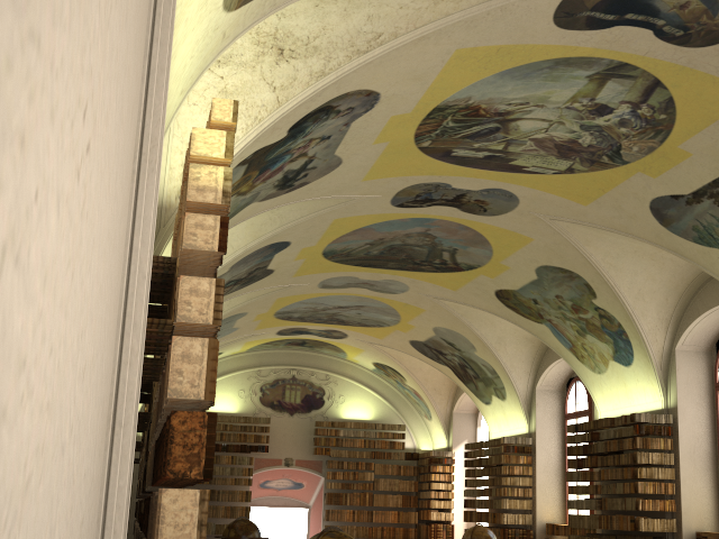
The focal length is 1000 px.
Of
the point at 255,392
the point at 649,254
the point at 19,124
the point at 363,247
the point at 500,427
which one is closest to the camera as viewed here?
the point at 19,124

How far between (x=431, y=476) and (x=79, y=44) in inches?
1390

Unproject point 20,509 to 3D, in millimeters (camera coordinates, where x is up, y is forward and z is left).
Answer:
(-235, 991, 331)

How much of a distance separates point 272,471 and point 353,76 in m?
26.9

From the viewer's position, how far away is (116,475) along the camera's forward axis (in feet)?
12.0

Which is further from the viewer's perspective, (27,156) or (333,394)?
(333,394)

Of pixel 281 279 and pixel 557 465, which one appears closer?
pixel 281 279

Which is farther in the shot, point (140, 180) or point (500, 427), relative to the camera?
point (500, 427)

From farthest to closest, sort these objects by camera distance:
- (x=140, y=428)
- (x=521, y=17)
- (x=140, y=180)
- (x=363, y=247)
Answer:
(x=363, y=247)
(x=140, y=428)
(x=521, y=17)
(x=140, y=180)

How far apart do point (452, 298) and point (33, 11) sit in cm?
2558

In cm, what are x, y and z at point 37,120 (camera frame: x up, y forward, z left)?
(12, 84, 27)

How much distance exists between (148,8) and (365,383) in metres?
34.4

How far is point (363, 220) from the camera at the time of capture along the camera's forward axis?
20209 mm

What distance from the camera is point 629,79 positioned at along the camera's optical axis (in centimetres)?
1346

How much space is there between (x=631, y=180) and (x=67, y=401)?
52.4ft

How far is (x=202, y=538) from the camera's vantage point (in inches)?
281

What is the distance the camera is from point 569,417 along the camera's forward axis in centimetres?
2838

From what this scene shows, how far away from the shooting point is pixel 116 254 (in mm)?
2944

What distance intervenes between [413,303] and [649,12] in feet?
54.7

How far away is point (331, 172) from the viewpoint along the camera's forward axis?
1611 cm

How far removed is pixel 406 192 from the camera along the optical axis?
18518mm

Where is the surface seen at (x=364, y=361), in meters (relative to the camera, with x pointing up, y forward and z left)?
(-3.41, 37.12, -0.20)

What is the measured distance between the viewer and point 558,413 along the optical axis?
94.5ft
